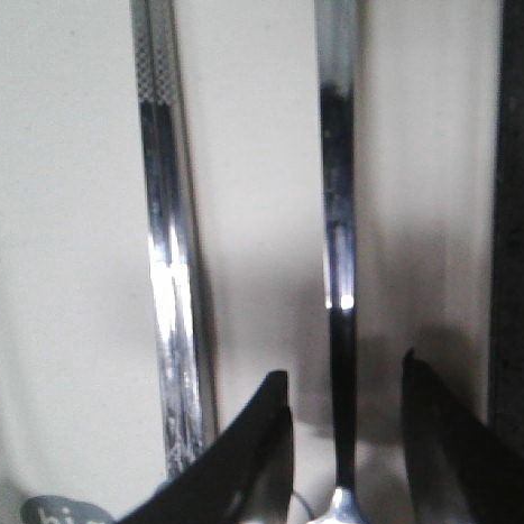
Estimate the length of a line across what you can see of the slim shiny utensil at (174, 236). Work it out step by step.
Actual size ≈ 1.2 cm
Endpoints: (148, 239), (195, 235)
Size in pixels = √((195 - 148)² + (239 - 235)²) = 47 px
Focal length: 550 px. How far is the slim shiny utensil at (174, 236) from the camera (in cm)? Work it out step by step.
Depth = focal length × actual size / size in pixels = 550 × 1.2 / 47 = 14.0 cm
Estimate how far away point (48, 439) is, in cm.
15.1
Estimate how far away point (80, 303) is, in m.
0.139
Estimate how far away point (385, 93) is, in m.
0.112
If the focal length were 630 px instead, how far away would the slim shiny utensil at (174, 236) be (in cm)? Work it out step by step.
Depth = focal length × actual size / size in pixels = 630 × 1.2 / 47 = 16.1 cm
